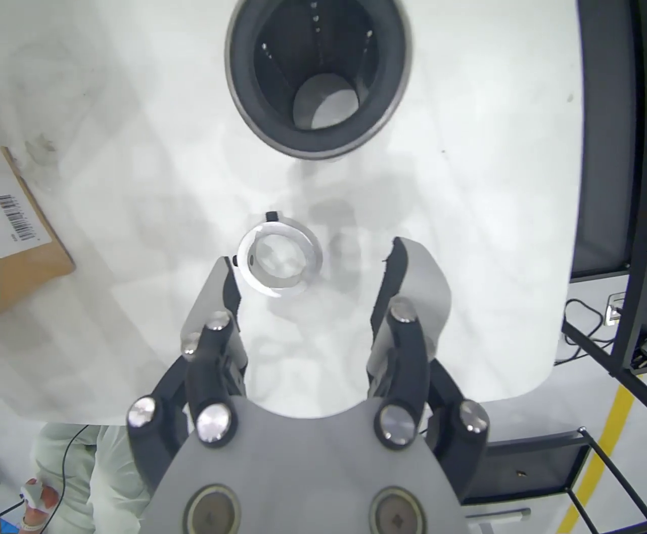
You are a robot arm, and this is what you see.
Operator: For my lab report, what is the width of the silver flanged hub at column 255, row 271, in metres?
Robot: Close to 0.050 m.
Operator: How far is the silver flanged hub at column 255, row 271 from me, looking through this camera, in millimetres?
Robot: Estimated at 161 mm.
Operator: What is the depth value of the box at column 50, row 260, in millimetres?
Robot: It's about 161 mm away.
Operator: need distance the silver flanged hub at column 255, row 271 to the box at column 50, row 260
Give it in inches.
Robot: That's roughly 5.8 in.
